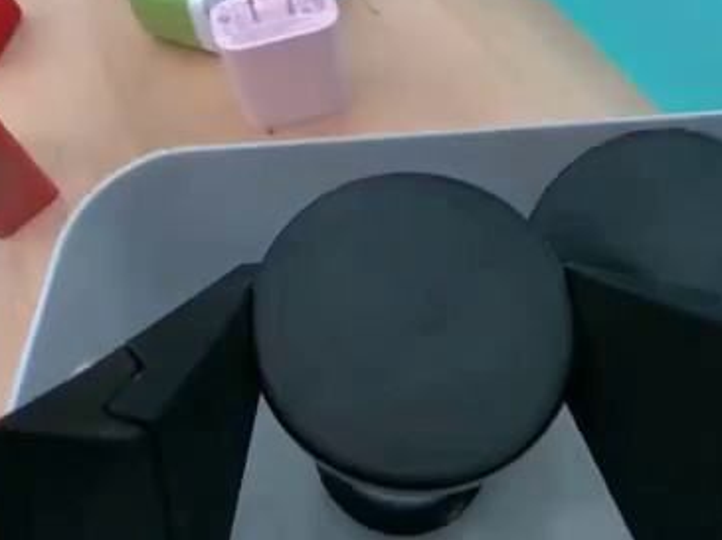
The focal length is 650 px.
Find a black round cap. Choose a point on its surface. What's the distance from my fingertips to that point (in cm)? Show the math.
Where the fingertips would meet: at (412, 294), depth ≈ 10.9 cm
Black round cap: at (410, 323), depth ≈ 8.5 cm
Forward = object depth − fingertip depth = 8.5 − 10.9 = -2.4 cm
Right of the fingertips ≈ -0.3 cm
Down from the fingertips ≈ 0.0 cm
Straight-line distance = √(forward² + right² + down²) = √((-2.4)² + (-0.3)² + 0.0²) = 2.4 cm
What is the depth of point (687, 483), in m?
0.068
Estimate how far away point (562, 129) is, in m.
0.134
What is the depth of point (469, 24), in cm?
26.8
